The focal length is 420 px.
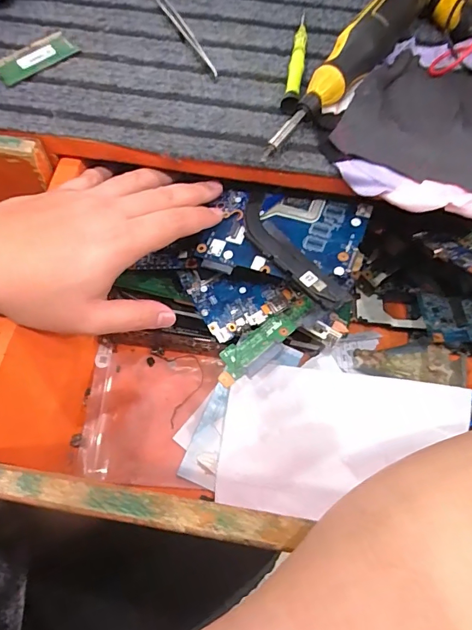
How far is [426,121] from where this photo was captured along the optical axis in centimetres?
32.8

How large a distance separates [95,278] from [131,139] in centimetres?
12.3

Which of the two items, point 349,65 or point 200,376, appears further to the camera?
point 200,376

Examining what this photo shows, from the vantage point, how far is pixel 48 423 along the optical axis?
13.42 inches

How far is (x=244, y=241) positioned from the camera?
33.6 centimetres

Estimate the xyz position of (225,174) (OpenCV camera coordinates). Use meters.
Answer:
(-0.008, -0.108, 0.331)

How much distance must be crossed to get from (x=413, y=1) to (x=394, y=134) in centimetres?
13.5

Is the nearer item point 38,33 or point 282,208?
point 282,208

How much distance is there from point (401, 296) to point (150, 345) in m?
0.280

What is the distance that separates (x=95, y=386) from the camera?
430 mm

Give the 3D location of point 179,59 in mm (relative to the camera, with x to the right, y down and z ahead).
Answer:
(-48, -215, 370)

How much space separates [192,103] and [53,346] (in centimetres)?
22.5

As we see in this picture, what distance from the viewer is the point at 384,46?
35.0cm

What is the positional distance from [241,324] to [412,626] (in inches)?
9.62

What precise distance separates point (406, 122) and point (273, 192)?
107mm

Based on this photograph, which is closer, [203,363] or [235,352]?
[235,352]

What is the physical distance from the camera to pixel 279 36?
389mm

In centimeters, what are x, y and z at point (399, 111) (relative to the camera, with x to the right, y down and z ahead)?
(12.2, -15.1, 32.8)

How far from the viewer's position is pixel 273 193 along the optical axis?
1.139 feet

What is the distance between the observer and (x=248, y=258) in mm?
328

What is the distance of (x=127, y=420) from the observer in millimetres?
417
